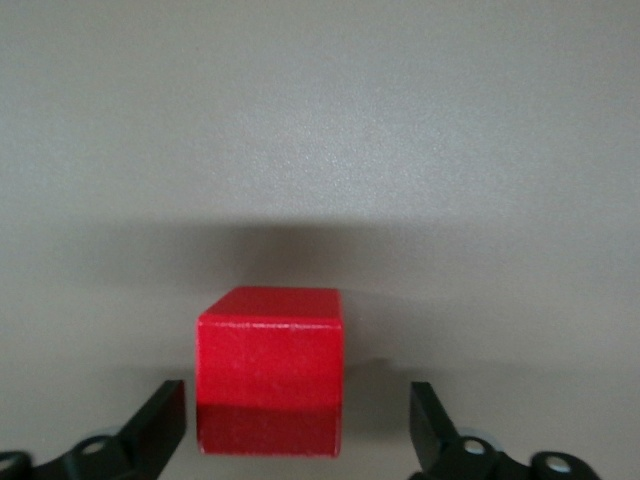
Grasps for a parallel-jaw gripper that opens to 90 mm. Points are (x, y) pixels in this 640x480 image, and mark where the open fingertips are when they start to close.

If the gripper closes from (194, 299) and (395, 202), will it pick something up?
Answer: No

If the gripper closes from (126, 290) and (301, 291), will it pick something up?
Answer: No

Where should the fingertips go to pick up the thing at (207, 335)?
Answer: [[194, 349], [367, 353]]

